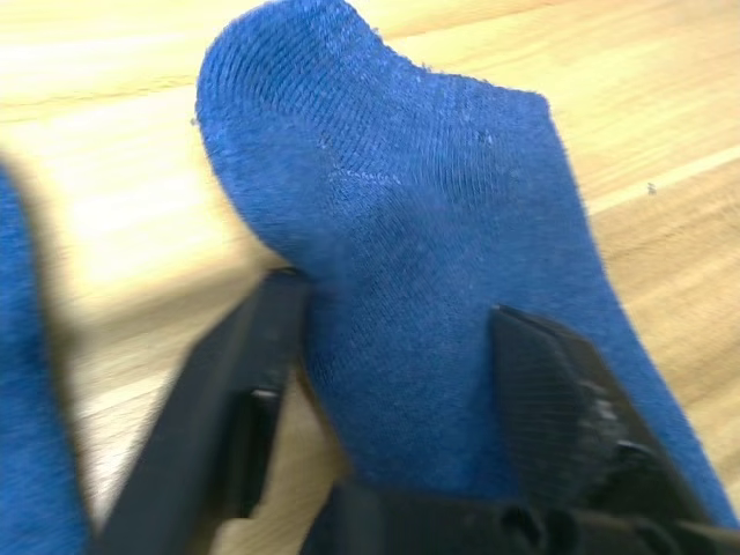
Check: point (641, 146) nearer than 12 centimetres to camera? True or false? false
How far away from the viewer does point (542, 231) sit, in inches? Somewhere near 4.6 inches.
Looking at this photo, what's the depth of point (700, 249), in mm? Estimated at 143 millimetres.
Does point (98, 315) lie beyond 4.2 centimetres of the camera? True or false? true
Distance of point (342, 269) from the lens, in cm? About 9.4 centimetres from the camera.
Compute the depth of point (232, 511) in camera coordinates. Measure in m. It's 0.064 metres away.
